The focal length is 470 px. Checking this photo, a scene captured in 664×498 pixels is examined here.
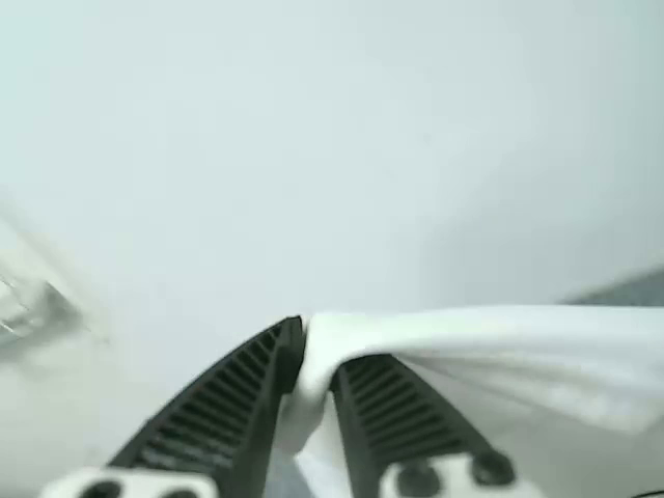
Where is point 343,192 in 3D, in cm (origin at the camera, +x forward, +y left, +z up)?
(46.4, -1.3, 5.8)

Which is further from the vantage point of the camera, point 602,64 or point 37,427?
point 37,427

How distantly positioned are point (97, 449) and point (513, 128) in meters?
0.619

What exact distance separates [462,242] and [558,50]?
0.642 feet

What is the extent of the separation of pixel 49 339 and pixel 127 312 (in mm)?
92

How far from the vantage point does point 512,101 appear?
427mm

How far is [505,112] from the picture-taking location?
432 millimetres

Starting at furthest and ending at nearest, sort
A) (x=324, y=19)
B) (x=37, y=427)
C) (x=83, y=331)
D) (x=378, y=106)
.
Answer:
(x=37, y=427), (x=83, y=331), (x=378, y=106), (x=324, y=19)

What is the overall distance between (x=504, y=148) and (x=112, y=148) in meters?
0.365

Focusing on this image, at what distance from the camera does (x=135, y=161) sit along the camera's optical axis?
17.21 inches

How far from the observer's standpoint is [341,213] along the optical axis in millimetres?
474

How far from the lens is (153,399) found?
0.568m

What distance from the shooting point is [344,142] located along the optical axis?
44.1 cm

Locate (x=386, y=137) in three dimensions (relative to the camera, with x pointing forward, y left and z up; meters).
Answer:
(0.440, -0.053, 0.106)

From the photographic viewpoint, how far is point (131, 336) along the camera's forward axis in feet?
1.715

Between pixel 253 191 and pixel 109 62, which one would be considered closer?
pixel 109 62

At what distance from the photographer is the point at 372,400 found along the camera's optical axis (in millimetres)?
99

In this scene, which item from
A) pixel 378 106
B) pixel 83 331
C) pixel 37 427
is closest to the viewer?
pixel 378 106

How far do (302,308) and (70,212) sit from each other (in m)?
0.251

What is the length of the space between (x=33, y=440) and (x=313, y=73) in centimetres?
56.4

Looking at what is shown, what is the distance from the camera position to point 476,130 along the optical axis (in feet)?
1.440

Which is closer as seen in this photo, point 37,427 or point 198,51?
point 198,51

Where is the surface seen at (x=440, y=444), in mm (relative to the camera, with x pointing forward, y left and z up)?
(86, -20, -35)
